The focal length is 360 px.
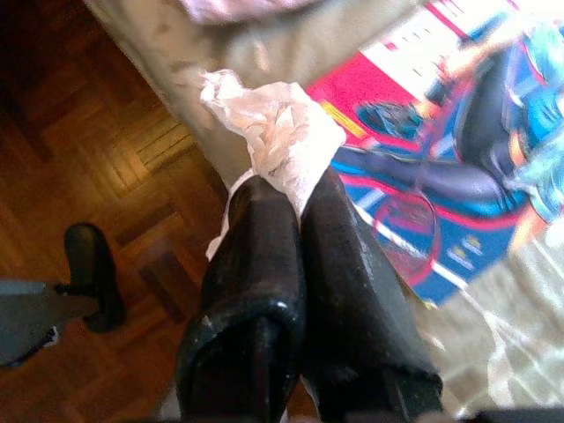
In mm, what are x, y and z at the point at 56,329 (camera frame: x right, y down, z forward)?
(-291, 157, 462)

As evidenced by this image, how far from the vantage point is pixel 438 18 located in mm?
197

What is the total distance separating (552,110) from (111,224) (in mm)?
652

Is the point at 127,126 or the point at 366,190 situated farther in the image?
the point at 127,126

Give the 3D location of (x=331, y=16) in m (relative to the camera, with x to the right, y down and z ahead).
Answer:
(0.030, -0.112, 0.206)

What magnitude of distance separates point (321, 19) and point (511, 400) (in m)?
0.280

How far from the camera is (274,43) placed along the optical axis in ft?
0.695

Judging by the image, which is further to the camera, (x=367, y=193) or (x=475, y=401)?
(x=475, y=401)

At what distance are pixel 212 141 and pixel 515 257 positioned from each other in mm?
214

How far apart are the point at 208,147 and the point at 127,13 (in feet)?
0.346

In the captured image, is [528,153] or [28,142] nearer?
[528,153]

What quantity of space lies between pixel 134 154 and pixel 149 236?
15.0 centimetres

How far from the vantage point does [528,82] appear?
7.98 inches

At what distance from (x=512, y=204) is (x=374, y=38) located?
0.128 meters

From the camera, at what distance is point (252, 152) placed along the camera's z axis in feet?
0.299

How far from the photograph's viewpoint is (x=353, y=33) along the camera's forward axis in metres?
0.205

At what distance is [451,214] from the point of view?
8.32 inches

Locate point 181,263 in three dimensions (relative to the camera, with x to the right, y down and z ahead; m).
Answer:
(-0.182, 0.101, 0.653)

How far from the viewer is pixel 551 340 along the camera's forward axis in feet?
0.771

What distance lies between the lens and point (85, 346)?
0.671m

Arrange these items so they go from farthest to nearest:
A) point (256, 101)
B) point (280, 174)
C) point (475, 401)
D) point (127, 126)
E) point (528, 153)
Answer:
point (127, 126), point (475, 401), point (528, 153), point (256, 101), point (280, 174)

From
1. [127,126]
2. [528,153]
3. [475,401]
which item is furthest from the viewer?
[127,126]

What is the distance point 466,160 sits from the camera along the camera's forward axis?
20.8 cm
